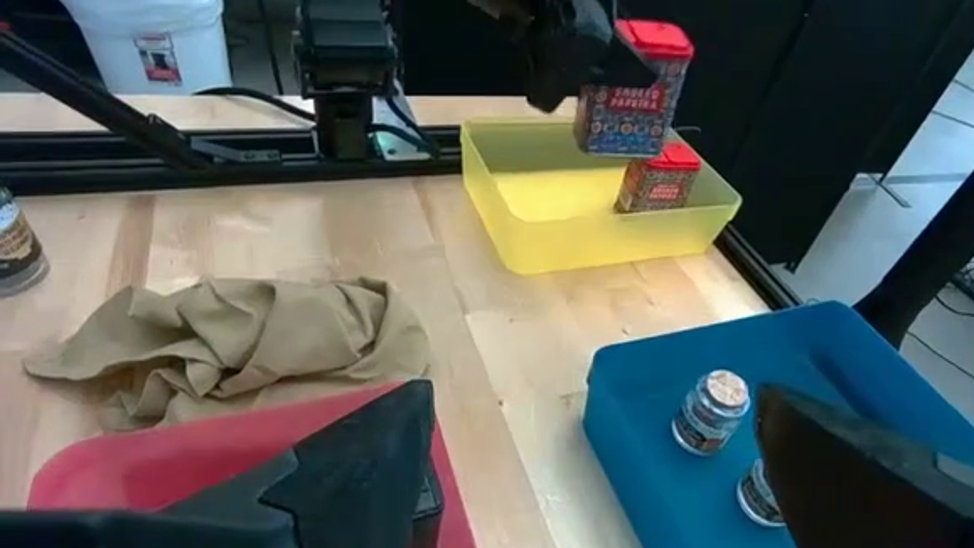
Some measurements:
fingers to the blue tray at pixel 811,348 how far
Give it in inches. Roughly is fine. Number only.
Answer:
17
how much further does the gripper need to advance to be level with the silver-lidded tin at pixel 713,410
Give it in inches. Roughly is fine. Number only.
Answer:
9
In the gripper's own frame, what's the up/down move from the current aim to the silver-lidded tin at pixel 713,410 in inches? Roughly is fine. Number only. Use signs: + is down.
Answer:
6
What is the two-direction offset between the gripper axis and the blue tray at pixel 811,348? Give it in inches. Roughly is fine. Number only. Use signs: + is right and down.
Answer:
(9, 6)
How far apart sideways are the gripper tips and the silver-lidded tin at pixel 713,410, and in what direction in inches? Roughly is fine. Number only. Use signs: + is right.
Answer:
4
